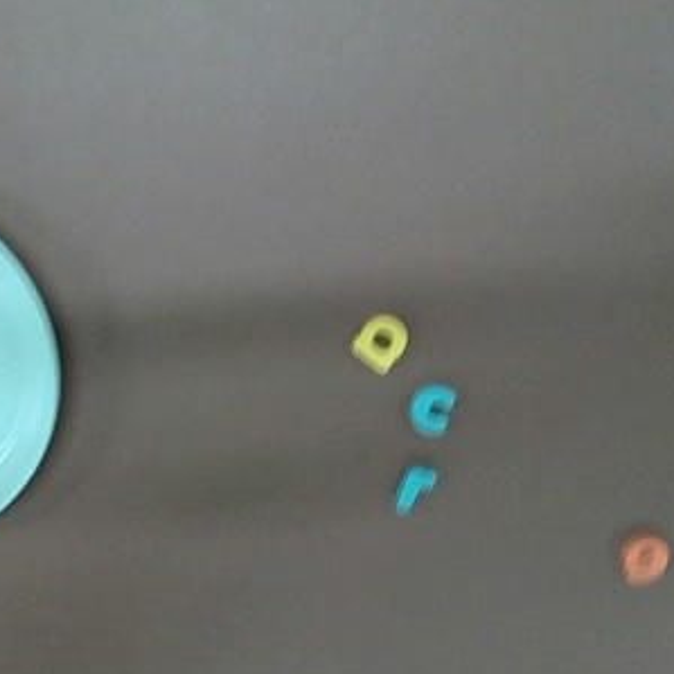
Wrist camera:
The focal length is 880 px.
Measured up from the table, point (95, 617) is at 0.0 cm.
